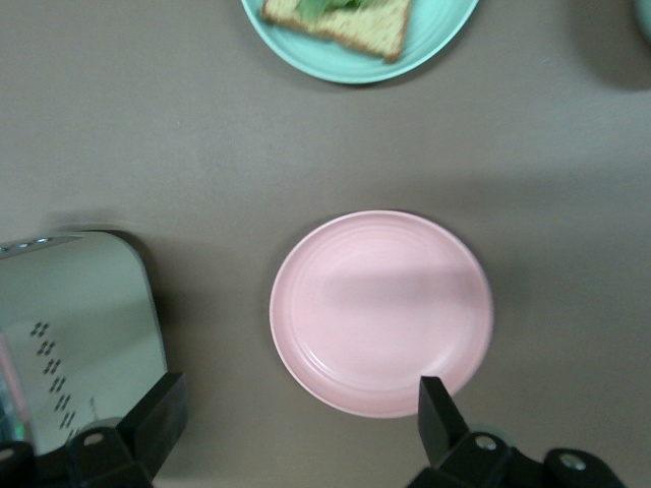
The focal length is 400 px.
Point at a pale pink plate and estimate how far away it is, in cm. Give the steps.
Pixel: (380, 312)
Endpoints: (270, 314), (492, 314)
Size in pixels = 492 - 270 = 222 px
True size ≈ 20.5 cm
Distance from the camera = focal length × true size / size in pixels = 400 × 20.5 / 222 = 36.9 cm
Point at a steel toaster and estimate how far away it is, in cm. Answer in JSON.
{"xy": [75, 324], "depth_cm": 28.1}
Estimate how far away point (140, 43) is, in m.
0.348
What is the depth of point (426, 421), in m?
0.138
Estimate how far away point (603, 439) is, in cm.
38.3
